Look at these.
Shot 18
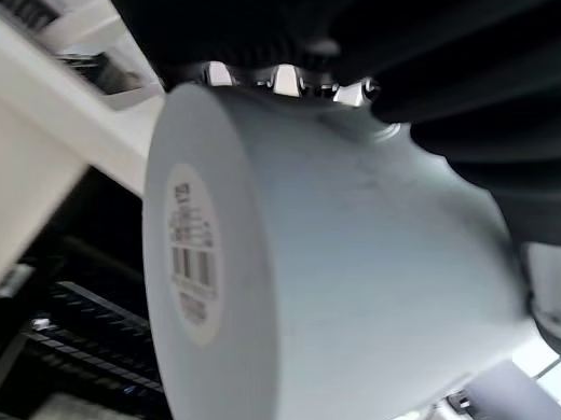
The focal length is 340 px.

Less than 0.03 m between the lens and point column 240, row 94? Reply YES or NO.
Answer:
NO
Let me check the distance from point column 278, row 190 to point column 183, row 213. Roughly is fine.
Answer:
Approximately 0.04 m
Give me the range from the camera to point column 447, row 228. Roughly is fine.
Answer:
Approximately 0.08 m
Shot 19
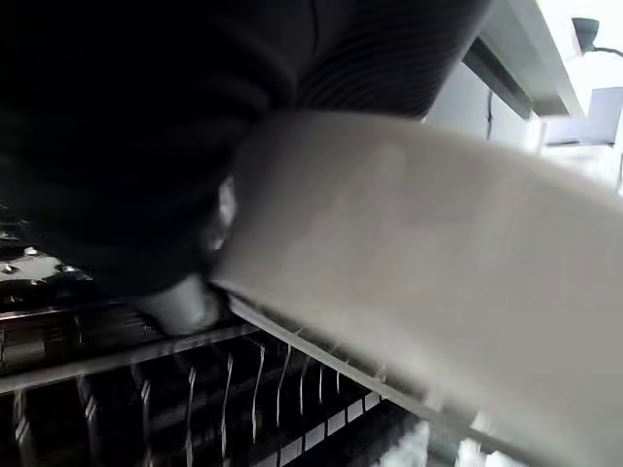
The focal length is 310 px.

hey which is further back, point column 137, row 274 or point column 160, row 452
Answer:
Point column 160, row 452
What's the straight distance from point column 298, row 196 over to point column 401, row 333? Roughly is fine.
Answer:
Approximately 0.04 m
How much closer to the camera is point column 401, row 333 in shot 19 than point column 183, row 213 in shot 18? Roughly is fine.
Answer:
0.03 m
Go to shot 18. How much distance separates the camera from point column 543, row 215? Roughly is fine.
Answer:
Approximately 0.06 m
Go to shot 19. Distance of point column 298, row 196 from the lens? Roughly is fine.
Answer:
Approximately 0.07 m
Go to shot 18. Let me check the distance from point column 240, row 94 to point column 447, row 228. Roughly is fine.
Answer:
Approximately 0.06 m
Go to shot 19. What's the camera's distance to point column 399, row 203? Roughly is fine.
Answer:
Approximately 0.06 m
